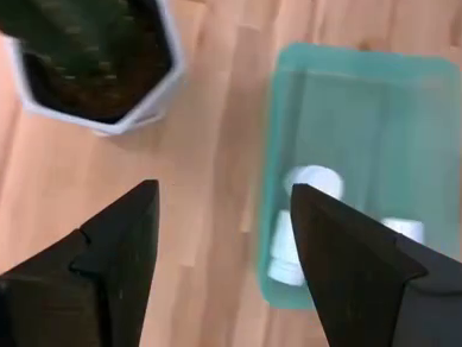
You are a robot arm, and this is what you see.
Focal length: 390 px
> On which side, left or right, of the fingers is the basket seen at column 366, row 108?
right
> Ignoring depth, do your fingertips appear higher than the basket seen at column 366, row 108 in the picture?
no
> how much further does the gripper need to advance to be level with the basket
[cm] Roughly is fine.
about 33 cm
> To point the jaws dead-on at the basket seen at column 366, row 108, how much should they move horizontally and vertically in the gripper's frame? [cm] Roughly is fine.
right: 19 cm, down: 7 cm
